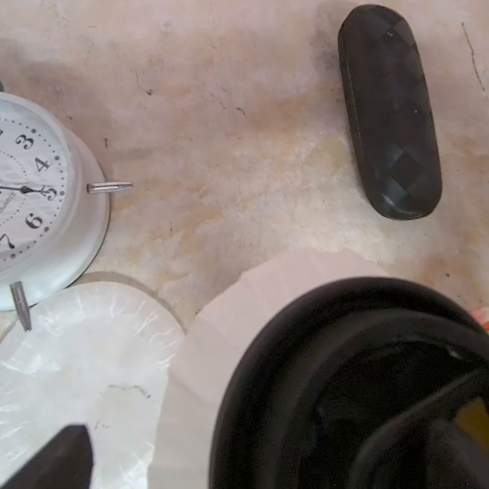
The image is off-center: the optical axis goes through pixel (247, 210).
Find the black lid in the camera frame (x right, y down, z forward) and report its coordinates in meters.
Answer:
(0.004, 0.035, 0.097)
